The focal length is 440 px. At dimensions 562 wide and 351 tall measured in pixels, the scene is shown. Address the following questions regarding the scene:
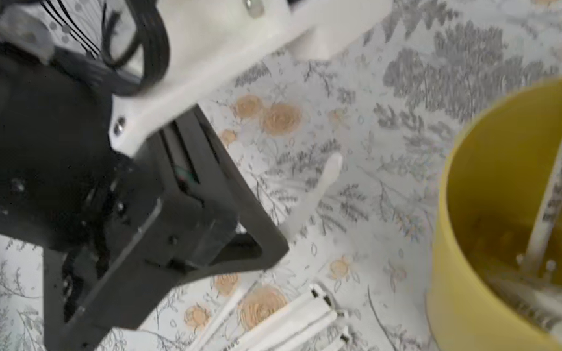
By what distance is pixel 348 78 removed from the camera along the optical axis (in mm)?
449

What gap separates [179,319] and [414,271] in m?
0.182

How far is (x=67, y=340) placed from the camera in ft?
0.376

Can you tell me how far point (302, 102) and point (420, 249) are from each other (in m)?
0.175

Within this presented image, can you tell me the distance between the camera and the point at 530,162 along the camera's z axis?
0.241 metres

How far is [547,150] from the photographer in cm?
23.5

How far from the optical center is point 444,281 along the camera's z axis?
0.202m

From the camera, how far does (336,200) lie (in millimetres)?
379

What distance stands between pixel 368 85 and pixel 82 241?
0.358 meters

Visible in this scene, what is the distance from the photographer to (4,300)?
38.4 centimetres

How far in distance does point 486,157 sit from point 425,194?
5.73 inches

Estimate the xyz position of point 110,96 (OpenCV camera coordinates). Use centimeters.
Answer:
(-4.9, -2.1, 11.9)

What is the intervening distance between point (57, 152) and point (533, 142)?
211mm

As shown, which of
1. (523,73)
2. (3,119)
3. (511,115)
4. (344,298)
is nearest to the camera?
(3,119)

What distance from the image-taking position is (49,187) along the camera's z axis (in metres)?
0.111

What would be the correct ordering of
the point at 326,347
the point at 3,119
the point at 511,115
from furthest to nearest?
the point at 326,347, the point at 511,115, the point at 3,119

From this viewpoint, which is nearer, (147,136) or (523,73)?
(147,136)

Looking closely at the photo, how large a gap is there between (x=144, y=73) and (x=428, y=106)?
343 millimetres

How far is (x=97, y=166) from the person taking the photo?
117mm

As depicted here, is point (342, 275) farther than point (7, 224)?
Yes

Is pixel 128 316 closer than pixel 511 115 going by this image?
Yes

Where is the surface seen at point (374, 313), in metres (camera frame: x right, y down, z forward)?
(0.063, 0.093, 0.324)

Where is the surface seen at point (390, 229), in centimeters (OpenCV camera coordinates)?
(8.0, 4.1, 35.6)
